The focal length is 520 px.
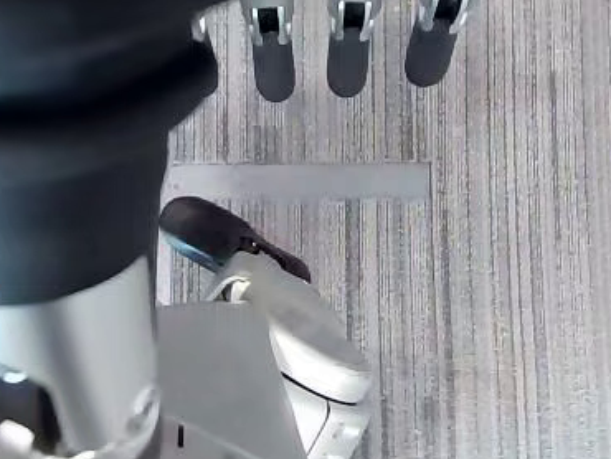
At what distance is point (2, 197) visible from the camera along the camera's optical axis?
7.0 cm

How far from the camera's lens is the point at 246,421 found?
0.653 feet

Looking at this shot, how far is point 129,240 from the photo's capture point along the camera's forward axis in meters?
0.104

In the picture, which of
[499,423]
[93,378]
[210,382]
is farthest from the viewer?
[499,423]

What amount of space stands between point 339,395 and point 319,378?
1.6cm

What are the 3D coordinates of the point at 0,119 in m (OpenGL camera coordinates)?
(-0.037, 0.013, -0.063)

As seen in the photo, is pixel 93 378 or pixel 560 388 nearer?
pixel 93 378

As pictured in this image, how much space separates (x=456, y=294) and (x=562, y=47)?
325mm

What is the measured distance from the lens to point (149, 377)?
5.30 inches

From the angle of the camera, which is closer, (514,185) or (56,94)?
(56,94)

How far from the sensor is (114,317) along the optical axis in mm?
111

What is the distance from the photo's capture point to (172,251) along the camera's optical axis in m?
0.567

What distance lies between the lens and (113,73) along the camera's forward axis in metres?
0.065

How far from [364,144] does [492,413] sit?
1.119ft

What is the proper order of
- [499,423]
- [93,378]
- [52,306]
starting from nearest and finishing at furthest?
[52,306] → [93,378] → [499,423]

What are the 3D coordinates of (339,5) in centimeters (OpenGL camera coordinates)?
(1.0, 6.9, -15.8)

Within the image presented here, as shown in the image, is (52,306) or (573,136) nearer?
(52,306)

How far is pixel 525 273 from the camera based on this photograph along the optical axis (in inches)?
24.39

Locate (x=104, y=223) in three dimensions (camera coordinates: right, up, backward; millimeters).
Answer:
(-35, 1, -89)

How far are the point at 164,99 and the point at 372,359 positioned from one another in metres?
0.577

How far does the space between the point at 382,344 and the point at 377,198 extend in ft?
0.555

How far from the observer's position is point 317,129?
62.6cm

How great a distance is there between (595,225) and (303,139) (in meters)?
0.358
